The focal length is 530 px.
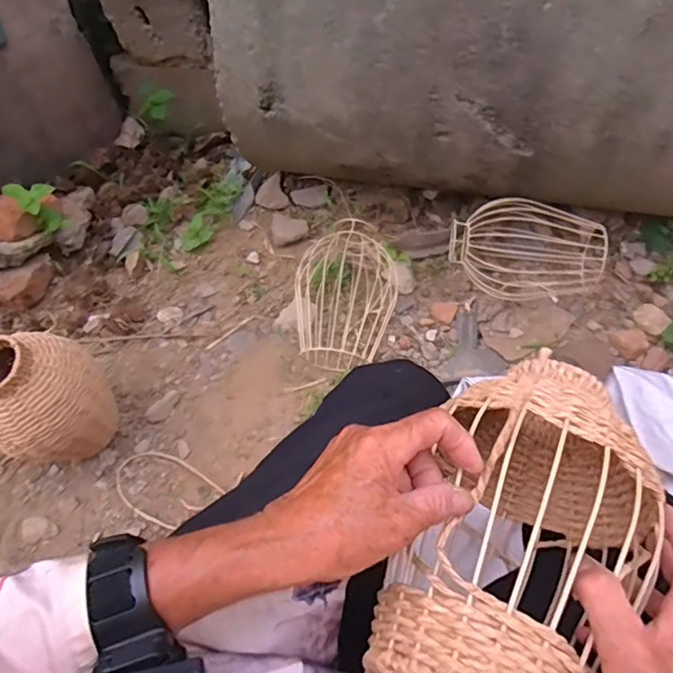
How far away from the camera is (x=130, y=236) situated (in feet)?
3.772

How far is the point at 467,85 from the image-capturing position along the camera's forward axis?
2.573ft

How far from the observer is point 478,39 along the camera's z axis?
0.750 metres

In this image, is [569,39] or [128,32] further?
[128,32]

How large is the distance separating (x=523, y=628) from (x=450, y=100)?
0.740 m

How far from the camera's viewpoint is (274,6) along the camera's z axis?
2.638 ft

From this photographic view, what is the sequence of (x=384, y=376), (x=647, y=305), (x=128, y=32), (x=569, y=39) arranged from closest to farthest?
(x=384, y=376)
(x=569, y=39)
(x=647, y=305)
(x=128, y=32)

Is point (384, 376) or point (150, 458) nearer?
point (384, 376)

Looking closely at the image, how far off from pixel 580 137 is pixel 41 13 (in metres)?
1.062

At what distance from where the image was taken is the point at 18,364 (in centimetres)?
69.6

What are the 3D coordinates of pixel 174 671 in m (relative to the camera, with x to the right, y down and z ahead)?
(-0.078, 0.161, 0.266)

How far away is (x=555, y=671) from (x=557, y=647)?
11mm

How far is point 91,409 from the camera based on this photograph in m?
0.778

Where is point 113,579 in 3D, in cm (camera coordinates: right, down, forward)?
(-11.3, 12.2, 27.7)

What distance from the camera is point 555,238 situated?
1.039 m

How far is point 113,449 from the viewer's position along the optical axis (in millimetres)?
900

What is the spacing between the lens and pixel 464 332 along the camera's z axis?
97.9cm

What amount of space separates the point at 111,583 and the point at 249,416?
646 millimetres

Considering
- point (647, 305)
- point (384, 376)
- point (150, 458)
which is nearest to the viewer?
point (384, 376)

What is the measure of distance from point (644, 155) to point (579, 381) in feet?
1.833

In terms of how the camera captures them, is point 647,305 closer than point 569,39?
No

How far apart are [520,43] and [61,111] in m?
0.952

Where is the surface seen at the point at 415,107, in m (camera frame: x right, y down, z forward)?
(0.125, -0.363, 0.830)
